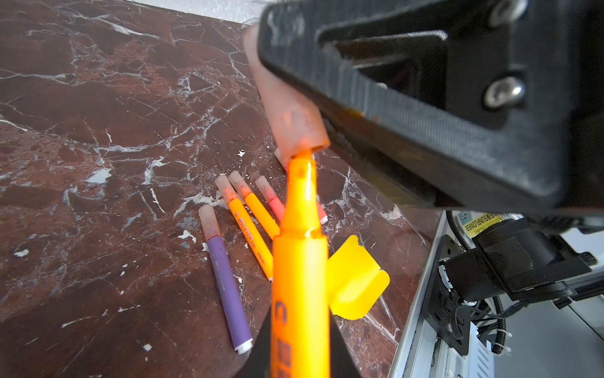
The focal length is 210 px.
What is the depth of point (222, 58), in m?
0.448
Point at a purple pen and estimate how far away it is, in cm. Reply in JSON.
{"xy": [240, 332], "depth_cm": 17.9}
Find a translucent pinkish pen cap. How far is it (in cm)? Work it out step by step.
Location: (229, 194)
Endpoints: (219, 175), (232, 200)
Span in pixels = sqrt((232 - 219)^2 + (200 - 175)^2) = 28 px
Real span: about 3.5 cm
Distance = focal length * real span / span in pixels = 210 * 3.5 / 28 = 26.2 cm
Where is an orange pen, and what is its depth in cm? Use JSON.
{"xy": [259, 247], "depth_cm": 23.1}
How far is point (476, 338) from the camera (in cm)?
30.7
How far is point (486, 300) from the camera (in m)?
0.361
